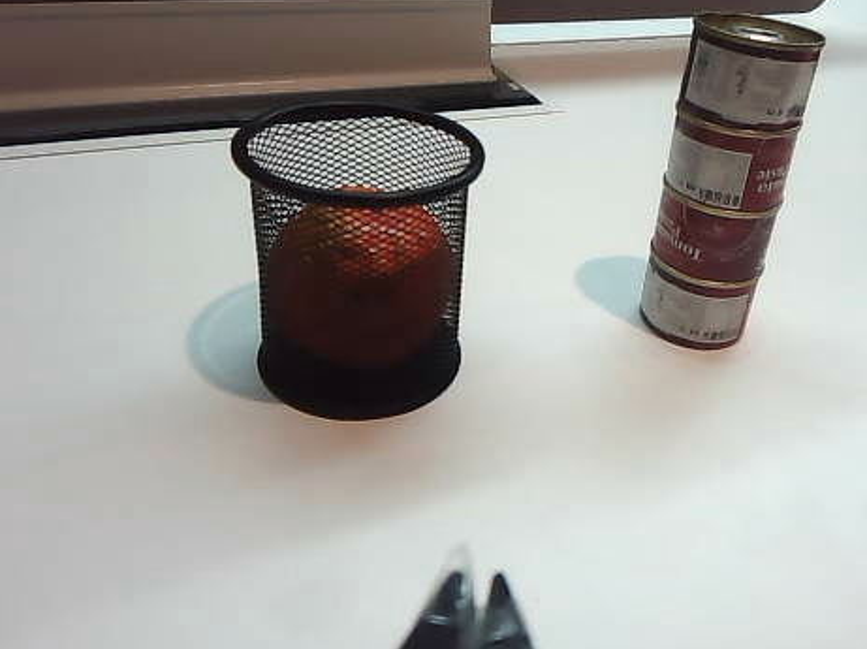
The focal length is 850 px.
> The top can at x=751, y=64: still ahead of the fingertips after they advance 18 inches in the direction they face? (yes/no)
No
> Are the gripper and the top can at x=751, y=64 aligned to within 2 inches? (yes/no)
No
